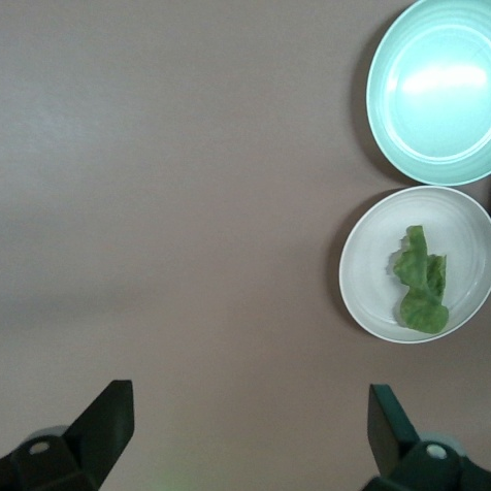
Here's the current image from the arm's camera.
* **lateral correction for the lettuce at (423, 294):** Right
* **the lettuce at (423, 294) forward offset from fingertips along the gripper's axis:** 30.5 cm
